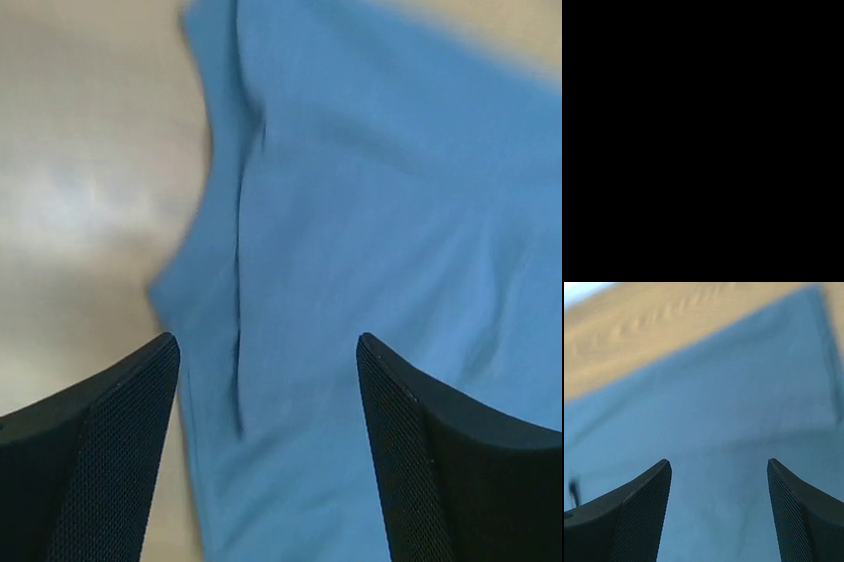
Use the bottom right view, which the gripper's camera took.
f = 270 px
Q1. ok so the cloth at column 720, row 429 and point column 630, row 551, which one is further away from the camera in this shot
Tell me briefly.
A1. Farther: the cloth at column 720, row 429

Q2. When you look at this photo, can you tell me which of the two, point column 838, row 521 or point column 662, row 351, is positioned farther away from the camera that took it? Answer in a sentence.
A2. Point column 662, row 351 sits farther back.

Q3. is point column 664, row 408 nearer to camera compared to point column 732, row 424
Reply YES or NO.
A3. NO

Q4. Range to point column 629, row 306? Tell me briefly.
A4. Roughly 0.346 m from the viewpoint.

